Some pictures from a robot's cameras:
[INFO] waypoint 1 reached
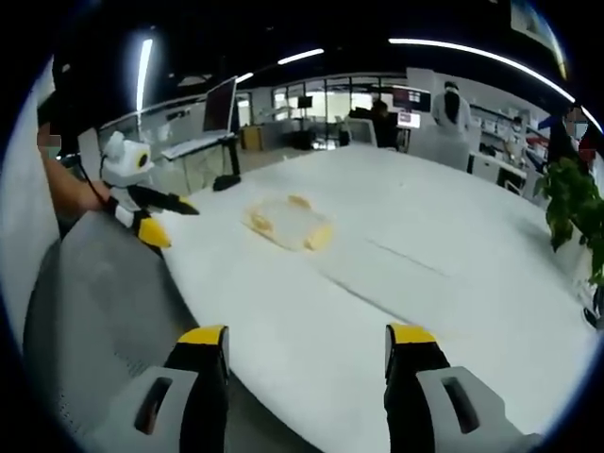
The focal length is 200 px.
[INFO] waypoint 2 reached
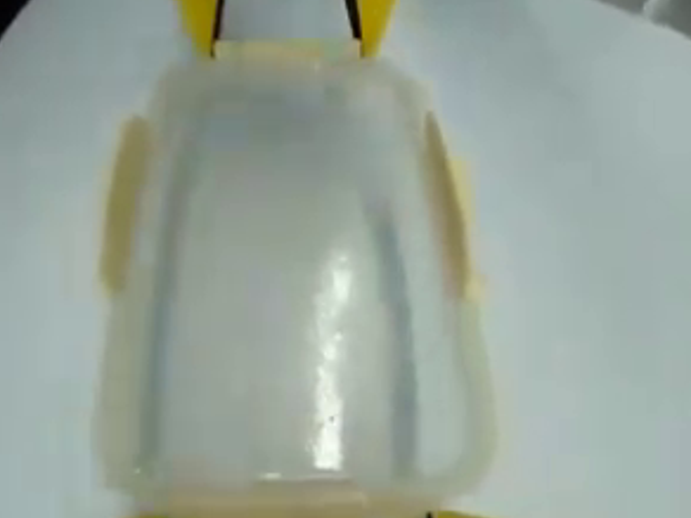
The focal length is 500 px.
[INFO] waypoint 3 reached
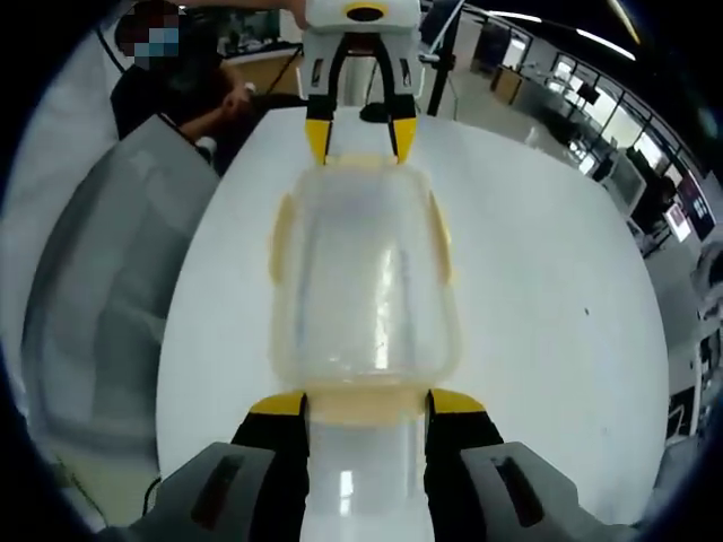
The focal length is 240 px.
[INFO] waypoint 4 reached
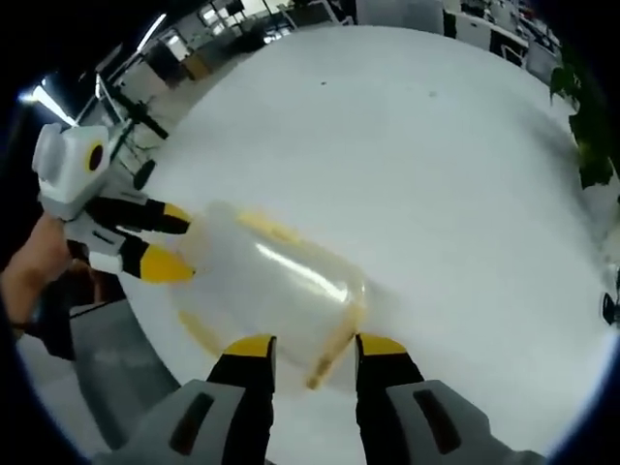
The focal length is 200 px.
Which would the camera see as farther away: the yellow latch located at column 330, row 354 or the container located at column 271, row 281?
The container
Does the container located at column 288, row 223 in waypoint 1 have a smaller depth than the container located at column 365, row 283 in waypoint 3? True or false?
False
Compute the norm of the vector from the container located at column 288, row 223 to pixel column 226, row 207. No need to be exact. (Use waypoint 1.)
187 mm
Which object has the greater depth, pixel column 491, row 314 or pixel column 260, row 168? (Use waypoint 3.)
Pixel column 260, row 168
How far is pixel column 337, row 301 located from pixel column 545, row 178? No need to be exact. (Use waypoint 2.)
172 mm
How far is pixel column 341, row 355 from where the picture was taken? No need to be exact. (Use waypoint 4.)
175 mm
